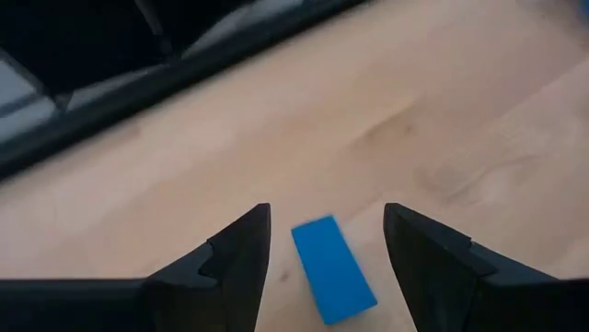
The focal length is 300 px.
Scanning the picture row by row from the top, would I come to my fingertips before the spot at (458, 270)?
Yes.
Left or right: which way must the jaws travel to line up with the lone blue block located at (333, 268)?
Right.
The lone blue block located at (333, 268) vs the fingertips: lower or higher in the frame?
Lower.
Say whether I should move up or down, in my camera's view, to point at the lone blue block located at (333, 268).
Down.
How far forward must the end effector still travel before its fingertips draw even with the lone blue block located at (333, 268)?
Approximately 0.048 metres.
